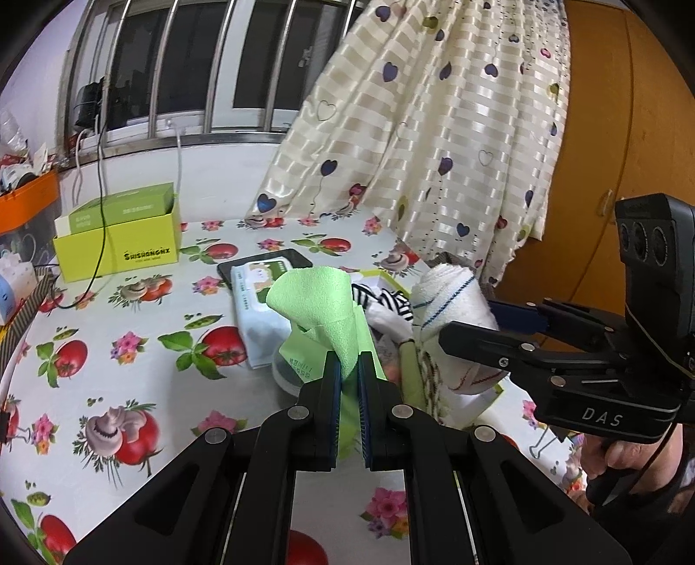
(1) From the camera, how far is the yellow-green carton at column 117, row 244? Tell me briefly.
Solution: The yellow-green carton at column 117, row 244 sits 33.7 centimetres from the camera.
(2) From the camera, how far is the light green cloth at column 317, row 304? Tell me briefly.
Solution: The light green cloth at column 317, row 304 sits 12.1 centimetres from the camera.
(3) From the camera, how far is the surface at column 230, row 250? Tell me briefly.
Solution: The surface at column 230, row 250 sits 48.9 centimetres from the camera.
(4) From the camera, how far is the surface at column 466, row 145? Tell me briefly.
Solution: The surface at column 466, row 145 sits 66.7 centimetres from the camera.
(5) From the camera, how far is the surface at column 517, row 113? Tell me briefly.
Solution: The surface at column 517, row 113 sits 53.1 centimetres from the camera.
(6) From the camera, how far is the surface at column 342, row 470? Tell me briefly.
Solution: The surface at column 342, row 470 sits 20.7 centimetres from the camera.
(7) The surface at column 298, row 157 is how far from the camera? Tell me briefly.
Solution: The surface at column 298, row 157 is at a depth of 55.3 centimetres.
